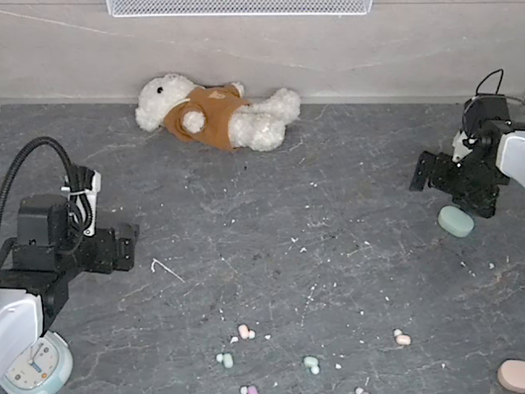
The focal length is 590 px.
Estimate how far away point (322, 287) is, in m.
0.968
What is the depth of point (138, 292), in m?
0.962
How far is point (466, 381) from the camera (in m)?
0.872
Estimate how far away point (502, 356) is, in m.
0.900
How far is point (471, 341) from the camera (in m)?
0.912
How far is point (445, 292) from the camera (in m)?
0.965
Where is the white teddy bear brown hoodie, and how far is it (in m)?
(220, 113), 1.092 m
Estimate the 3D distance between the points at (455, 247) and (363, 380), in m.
0.296
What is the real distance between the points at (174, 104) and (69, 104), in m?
0.255
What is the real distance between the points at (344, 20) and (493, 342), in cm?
61.2
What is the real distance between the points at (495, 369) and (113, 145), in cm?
76.5
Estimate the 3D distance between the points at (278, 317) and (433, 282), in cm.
26.7
